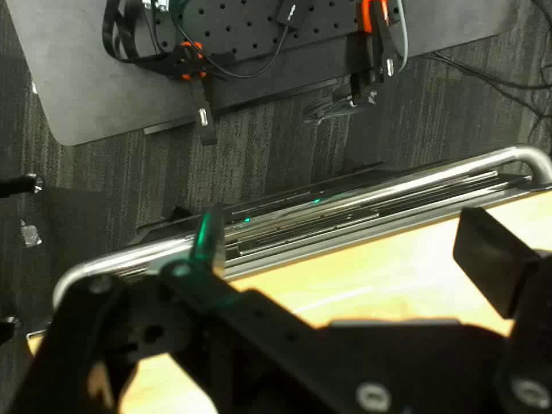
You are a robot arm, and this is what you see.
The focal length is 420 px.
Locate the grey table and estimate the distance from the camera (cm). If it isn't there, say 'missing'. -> x=70, y=92, 52.1 cm
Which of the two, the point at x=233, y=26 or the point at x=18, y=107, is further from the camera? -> point at x=18, y=107
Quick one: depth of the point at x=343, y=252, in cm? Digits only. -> 53.2
